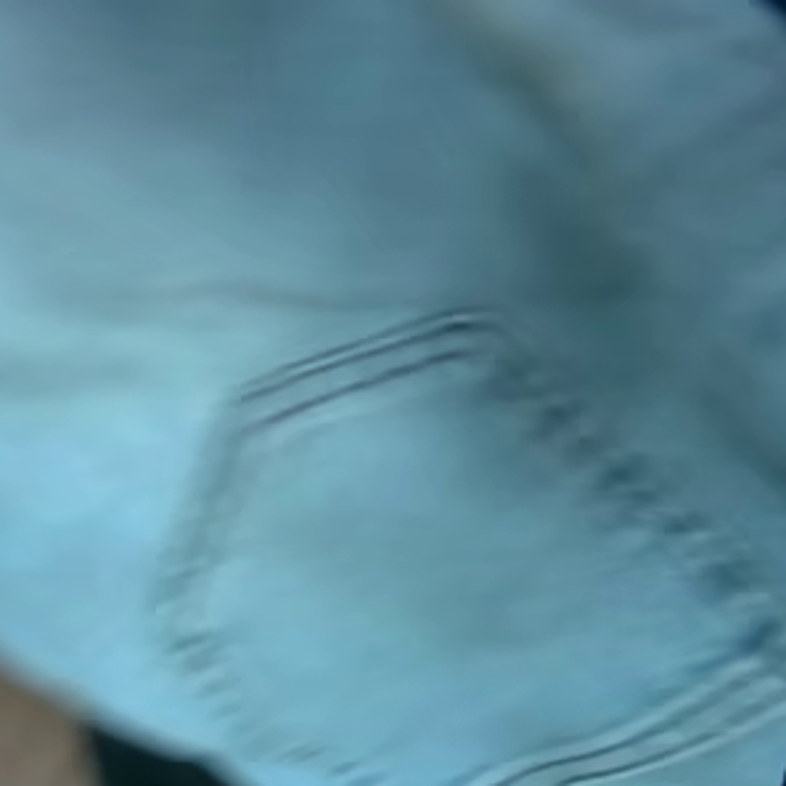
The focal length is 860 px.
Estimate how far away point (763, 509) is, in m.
0.191
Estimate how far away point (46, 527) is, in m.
0.229
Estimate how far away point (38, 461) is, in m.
0.226
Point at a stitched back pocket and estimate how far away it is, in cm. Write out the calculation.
Position in the image: (490, 570)
Opposite edges: (233, 412), (627, 774)
Size in the image = sqrt((627 - 233)^2 + (774 - 412)^2) = 535 px
Real size ≈ 13.2 cm
Depth = focal length * real size / size in the image = 860 * 13.2 / 535 = 21.2 cm
